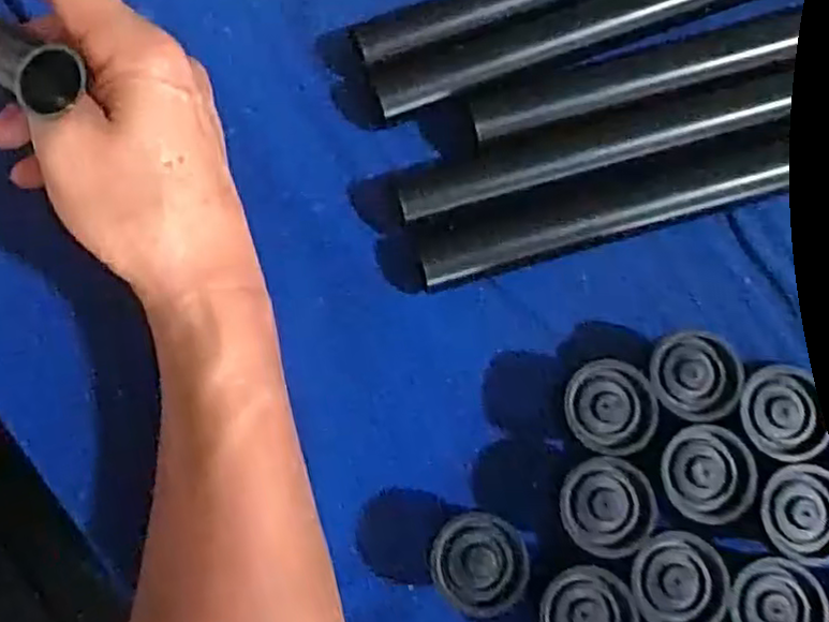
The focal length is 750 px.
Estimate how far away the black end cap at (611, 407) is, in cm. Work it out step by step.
Edge pixels: (611, 358), (611, 455)
Actual span ≈ 3.9 cm
Span in pixels = 455 - 358 = 97 px
Depth = focal length · actual span / span in pixels = 750 · 3.9 / 97 = 30.2 cm
